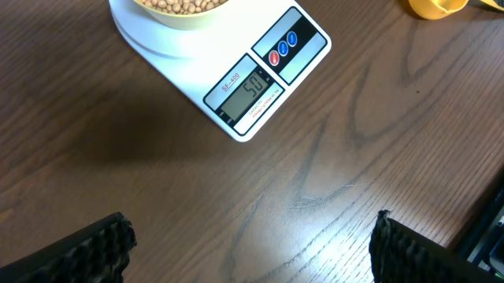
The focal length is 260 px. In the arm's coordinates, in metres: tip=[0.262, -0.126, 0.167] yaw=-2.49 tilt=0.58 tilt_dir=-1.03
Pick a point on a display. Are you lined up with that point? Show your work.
Display: at (250, 90)
Spot straight below the gripper: (240, 193)
Offset right in the image ~ 0.008 m
Offset up in the image ~ 0.106 m
Image right, in the arm's axes = (cos(yaw), sin(yaw)) = (cos(-2.49), sin(-2.49)) = (-0.795, -0.606)
Image up, in the arm's axes = (-sin(yaw), cos(yaw)) = (0.606, -0.795)
Move = offset right * image right + offset up * image up = 0.008 * (-0.795, -0.606) + 0.106 * (0.606, -0.795) = (0.058, -0.089) m
Goal = tip + move = (0.262, -0.126) + (0.058, -0.089) = (0.320, -0.215) m
Distance to move = sqrt(0.058**2 + (-0.089)**2) = 0.106 m
Lined up (within 0.02 m)? 0.106 >= 0.02, so no
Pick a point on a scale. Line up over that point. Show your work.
Scale: at (239, 63)
Spot straight below the gripper: (240, 193)
Offset right in the image ~ -0.004 m
Offset up in the image ~ 0.133 m
Image right, in the arm's axes = (cos(yaw), sin(yaw)) = (cos(-2.49), sin(-2.49)) = (-0.795, -0.606)
Image up, in the arm's axes = (-sin(yaw), cos(yaw)) = (0.606, -0.795)
Move = offset right * image right + offset up * image up = -0.004 * (-0.795, -0.606) + 0.133 * (0.606, -0.795) = (0.084, -0.103) m
Goal = tip + move = (0.262, -0.126) + (0.084, -0.103) = (0.346, -0.229) m
Distance to move = sqrt(0.084**2 + (-0.103)**2) = 0.133 m
Lined up before the move (within 0.02 m)? 0.133 >= 0.02, so no
